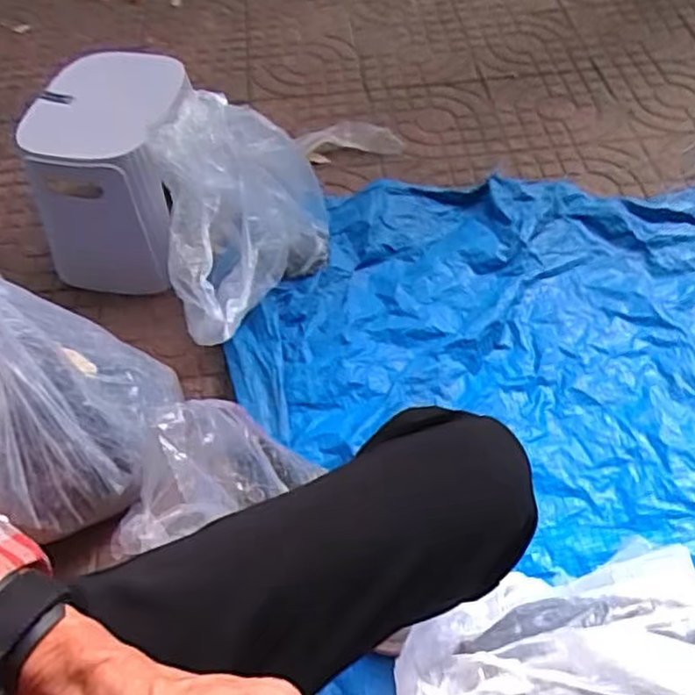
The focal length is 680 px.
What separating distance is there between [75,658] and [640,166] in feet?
4.327

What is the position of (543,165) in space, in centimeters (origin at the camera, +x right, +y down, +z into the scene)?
(37.9, -35.2, 132.2)

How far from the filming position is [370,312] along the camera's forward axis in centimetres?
107.3

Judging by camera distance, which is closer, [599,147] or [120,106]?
[120,106]

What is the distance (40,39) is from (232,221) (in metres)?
0.910

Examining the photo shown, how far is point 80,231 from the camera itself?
1204 mm

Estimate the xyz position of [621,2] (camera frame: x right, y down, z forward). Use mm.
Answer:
(676, -852, 1687)

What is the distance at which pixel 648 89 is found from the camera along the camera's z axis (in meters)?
1.474

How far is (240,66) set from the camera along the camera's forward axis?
154.5cm

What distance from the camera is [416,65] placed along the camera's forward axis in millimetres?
1529

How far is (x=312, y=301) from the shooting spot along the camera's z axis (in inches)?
42.94

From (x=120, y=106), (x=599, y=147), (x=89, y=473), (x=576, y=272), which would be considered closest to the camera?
(x=89, y=473)

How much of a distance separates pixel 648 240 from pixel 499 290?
283 millimetres

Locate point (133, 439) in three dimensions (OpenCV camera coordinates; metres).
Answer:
(-0.254, 0.109, 0.814)

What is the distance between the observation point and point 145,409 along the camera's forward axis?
0.858 meters

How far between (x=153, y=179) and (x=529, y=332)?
59.7cm

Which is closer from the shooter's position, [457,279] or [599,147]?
[457,279]

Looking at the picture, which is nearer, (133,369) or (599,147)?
(133,369)

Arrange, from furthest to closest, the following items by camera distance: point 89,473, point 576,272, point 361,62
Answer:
point 361,62, point 576,272, point 89,473

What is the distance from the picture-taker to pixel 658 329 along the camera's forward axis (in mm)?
1054

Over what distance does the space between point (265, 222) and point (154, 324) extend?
260 millimetres

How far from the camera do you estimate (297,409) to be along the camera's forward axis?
98.4 cm

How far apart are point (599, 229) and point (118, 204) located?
2.649ft
